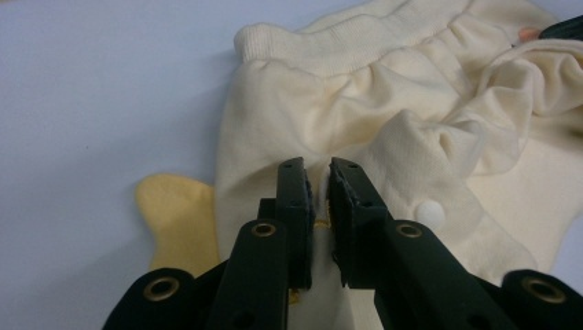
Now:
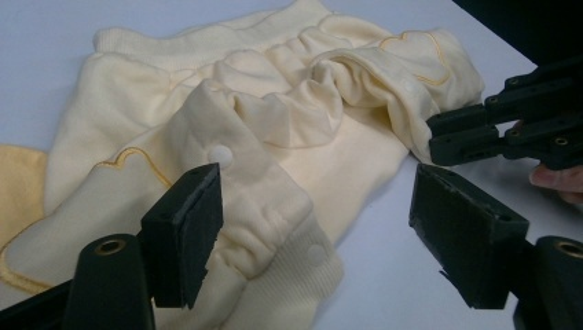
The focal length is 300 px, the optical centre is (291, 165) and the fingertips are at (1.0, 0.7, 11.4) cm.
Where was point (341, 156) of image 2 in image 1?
[530, 185]
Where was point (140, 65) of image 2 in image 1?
[301, 74]
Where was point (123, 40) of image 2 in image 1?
[273, 40]
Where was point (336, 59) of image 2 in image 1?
[529, 58]
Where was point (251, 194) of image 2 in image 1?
[460, 255]
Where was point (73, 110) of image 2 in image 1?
[242, 137]
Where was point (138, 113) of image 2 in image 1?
[300, 134]
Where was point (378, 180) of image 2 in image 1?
[574, 218]
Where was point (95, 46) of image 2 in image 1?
[240, 46]
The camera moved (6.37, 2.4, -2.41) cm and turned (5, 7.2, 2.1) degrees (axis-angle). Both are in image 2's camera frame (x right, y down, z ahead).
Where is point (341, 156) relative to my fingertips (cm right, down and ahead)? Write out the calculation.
Match in image 1: (530, 185)
Lens distortion: small
Corrected for the turn = (530, 185) rotated by (-5, -7.2, -2.1) degrees = (476, 201)
Shift in x = 476 - 341 = 135 px
Pixels from centre = 476 - 291 = 185 px
Depth = (focal length × move right - pixels from centre × move ahead) / shift = (300 × 6.37 - 185 × (-2.41)) / 135 = (1911 - (-445.85)) / 135 = 2356.85 / 135 = 17.5 cm
Right of the camera = (x - centre x) × depth / focal length = (341 - 291) × 17.5 / 300 = 2.9 cm
Down from the camera = (y - centre y) × depth / focal length = (156 - 165) × 17.5 / 300 = -0.5 cm
Offset = (right, down, depth) - fingertips = (2.9, -0.5, 17.5) - (1.0, 0.7, 11.4) = (1.9, -1.2, 6.1) cm
Between the fingers? no
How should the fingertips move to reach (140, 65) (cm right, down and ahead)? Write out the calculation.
Match in image 1: (301, 74)
Lens distortion: small
Corrected for the turn = (301, 74) rotated by (-5, -7.2, -2.1) degrees = (261, 102)
Shift in x = 261 - 140 = 121 px
Pixels from centre = 261 - 291 = -30 px
Depth = (focal length × move right - pixels from centre × move ahead) / shift = (300 × 6.37 - (-30) × (-2.41)) / 121 = (1911 - 72.3) / 121 = 1838.7 / 121 = 15.2 cm
Right of the camera = (x - centre x) × depth / focal length = (140 - 291) × 15.2 / 300 = -7.7 cm
Down from the camera = (y - centre y) × depth / focal length = (65 - 165) × 15.2 / 300 = -5.1 cm
Offset = (right, down, depth) - fingertips = (-7.7, -5.1, 15.2) - (1.0, 0.7, 11.4) = (-8.7, -5.8, 3.8) cm
Between the fingers? no
